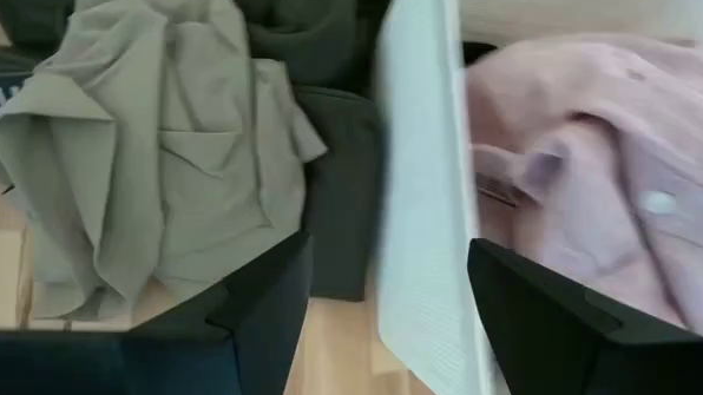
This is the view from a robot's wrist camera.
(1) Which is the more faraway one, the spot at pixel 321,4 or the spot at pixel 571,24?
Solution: The spot at pixel 571,24
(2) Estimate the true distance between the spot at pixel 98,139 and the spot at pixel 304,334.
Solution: 249 mm
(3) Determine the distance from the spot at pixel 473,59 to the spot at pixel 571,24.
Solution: 105 mm
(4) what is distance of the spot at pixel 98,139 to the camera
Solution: 263 mm
